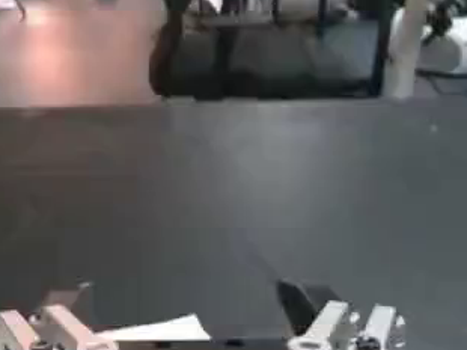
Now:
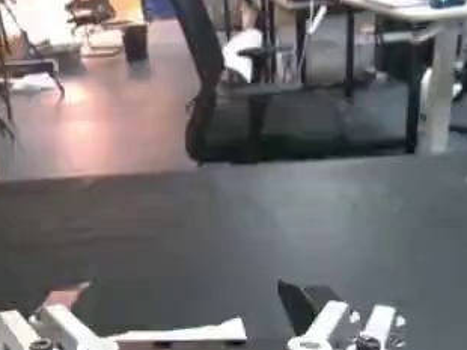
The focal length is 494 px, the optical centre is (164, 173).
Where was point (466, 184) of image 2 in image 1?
[436, 134]
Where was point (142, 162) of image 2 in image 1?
[105, 92]
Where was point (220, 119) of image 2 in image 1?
[186, 52]
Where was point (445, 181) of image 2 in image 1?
[415, 130]
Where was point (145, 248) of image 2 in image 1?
[93, 190]
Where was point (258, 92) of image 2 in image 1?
[227, 24]
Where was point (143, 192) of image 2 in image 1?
[96, 128]
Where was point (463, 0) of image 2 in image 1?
out of view
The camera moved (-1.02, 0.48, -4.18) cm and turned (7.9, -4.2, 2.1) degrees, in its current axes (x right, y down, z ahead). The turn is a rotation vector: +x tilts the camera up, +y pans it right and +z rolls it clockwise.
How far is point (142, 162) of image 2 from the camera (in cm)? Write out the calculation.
In image 1: (105, 92)
Lens distortion: small
With the camera's turn undone = (105, 92) rotated by (-7.9, 4.2, -2.1) degrees = (140, 163)
Disparity in x = 140 − 142 = -2 px, too small to triangulate
Estimated depth ≈ 282.2 cm
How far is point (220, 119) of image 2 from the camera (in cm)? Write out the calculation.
In image 1: (186, 52)
Lens distortion: small
With the camera's turn undone = (186, 52) rotated by (-7.9, 4.2, -2.1) degrees = (218, 120)
Disparity in x = 218 − 220 = -2 px, too small to triangulate
Estimated depth ≈ 162.7 cm
